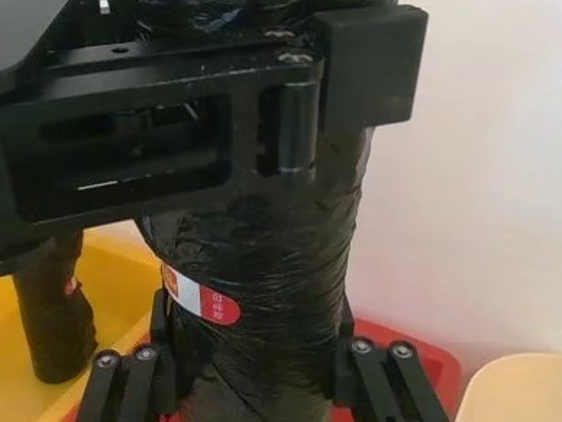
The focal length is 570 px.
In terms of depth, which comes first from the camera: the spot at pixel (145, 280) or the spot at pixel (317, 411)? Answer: The spot at pixel (317, 411).
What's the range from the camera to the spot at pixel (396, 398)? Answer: 5.7 inches.
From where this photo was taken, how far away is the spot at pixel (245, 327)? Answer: 5.7 inches.
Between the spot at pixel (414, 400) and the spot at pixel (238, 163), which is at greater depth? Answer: The spot at pixel (414, 400).
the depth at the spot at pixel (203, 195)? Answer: 3.9 inches.
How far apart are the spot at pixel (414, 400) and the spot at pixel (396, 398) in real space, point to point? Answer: 0.2 inches.
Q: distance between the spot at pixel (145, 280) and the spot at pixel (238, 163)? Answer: 14.8 inches.
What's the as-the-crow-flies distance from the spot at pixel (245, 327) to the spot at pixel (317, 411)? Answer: 1.4 inches.
